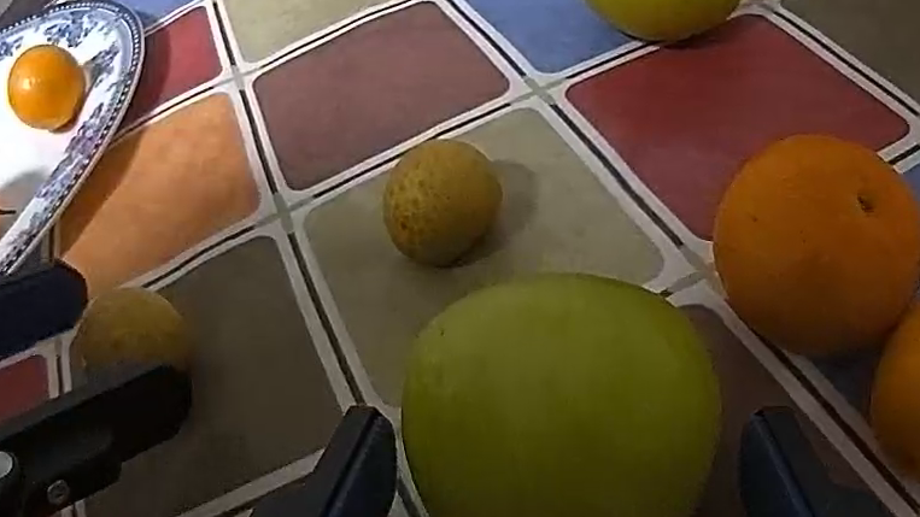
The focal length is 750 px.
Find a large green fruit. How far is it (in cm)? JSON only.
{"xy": [558, 400], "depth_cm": 9.2}
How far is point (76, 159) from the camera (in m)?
0.200
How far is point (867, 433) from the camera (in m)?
0.126
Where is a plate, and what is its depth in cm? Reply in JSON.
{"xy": [29, 166], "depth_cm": 21.5}
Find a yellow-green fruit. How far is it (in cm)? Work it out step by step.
Location: (445, 193)
Endpoints: (404, 253), (474, 149)
Size in the image = √((474 - 404)² + (253 - 149)²) = 125 px
Physical size ≈ 2.7 cm
Depth = focal length · physical size / size in the image = 750 · 2.7 / 125 = 16.2 cm
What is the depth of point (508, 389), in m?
0.094
